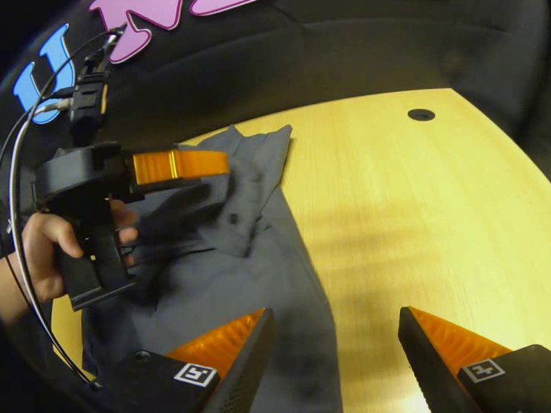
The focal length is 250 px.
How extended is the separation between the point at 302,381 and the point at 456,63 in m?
0.692

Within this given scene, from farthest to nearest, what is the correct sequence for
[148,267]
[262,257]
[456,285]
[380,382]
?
[148,267] > [262,257] > [456,285] > [380,382]

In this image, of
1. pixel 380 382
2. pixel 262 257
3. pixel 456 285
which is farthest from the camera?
pixel 262 257

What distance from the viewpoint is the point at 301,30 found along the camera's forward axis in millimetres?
343

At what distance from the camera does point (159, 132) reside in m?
0.612

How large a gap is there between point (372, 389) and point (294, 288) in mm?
144

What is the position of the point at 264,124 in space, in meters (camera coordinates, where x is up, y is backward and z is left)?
(0.219, -0.555, 0.032)

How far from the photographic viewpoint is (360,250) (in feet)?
0.827

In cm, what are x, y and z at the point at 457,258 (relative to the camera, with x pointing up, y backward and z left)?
(-6.2, -19.5, -18.4)

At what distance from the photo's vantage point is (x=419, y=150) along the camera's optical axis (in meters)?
0.325

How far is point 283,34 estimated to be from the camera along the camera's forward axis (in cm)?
35.5

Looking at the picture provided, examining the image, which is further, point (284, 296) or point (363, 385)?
point (284, 296)

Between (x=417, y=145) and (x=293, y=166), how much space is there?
210mm

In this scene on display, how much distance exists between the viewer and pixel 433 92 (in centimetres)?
43.1

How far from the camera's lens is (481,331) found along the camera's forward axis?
135mm

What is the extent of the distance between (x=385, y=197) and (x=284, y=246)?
146mm

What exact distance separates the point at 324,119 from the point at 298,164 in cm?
16.7

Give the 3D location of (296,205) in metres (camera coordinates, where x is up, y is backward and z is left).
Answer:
(0.001, -0.338, -0.029)

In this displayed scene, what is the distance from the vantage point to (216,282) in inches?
11.52

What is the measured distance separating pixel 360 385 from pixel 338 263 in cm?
14.9

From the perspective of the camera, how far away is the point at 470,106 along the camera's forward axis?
13.96 inches

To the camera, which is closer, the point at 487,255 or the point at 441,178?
the point at 487,255

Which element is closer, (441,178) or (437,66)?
(441,178)
